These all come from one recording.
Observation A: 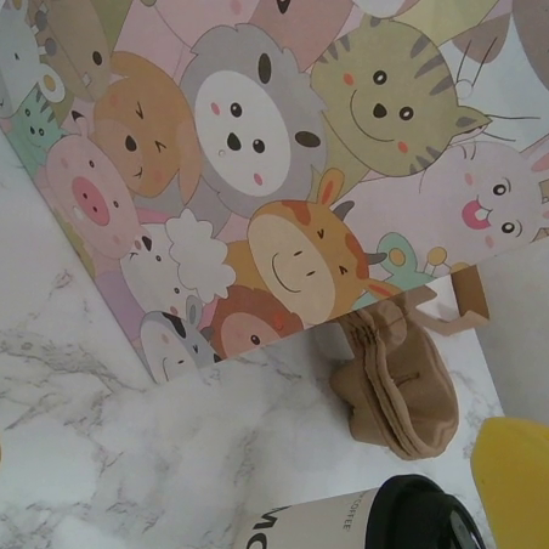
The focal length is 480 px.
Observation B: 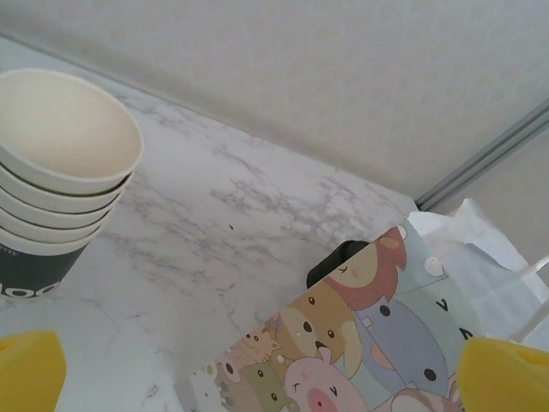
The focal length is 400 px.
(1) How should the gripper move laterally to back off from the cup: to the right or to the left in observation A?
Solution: left
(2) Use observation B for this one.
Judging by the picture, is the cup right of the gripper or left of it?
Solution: left
